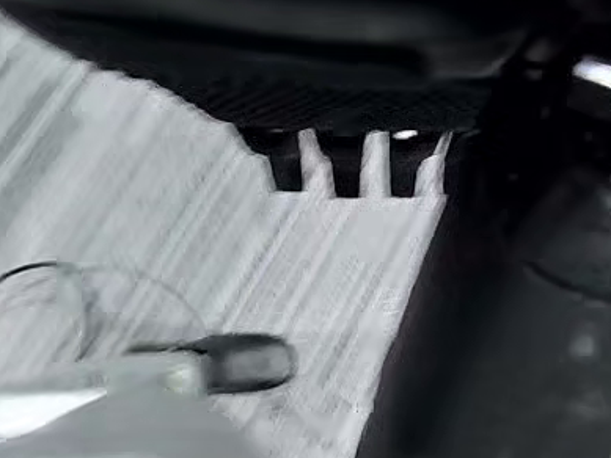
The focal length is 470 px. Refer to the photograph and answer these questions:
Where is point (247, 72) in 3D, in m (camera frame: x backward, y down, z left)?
(-0.067, -0.021, 0.007)

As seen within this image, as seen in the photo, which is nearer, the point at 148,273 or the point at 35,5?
the point at 35,5

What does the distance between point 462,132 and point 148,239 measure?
585 mm

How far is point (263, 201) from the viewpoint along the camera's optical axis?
62.3cm

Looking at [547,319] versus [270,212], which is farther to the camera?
[270,212]

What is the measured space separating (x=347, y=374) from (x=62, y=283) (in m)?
0.356

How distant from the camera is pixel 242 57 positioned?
0.203 feet

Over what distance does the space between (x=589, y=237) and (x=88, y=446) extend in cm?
19.3

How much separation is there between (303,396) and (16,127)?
0.480m

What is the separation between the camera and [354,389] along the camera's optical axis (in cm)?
57.8

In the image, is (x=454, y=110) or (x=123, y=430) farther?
(x=123, y=430)

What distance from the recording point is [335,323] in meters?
0.592

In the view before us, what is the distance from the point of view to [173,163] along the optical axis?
0.637m

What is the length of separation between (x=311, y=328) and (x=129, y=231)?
25.1 cm

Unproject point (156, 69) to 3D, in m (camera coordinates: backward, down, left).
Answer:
(-0.070, -0.021, 0.020)

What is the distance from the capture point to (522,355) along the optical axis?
0.174 feet

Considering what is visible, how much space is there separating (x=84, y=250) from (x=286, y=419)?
31.7cm

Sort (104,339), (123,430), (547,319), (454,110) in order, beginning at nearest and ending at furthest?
(547,319) < (454,110) < (123,430) < (104,339)

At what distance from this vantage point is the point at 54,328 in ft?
1.993

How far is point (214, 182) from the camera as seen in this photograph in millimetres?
630

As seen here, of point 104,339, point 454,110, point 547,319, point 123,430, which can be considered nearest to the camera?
point 547,319

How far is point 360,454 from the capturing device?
0.082 m

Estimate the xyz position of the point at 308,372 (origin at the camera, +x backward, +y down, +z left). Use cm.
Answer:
(-58.4, 17.7, -0.5)
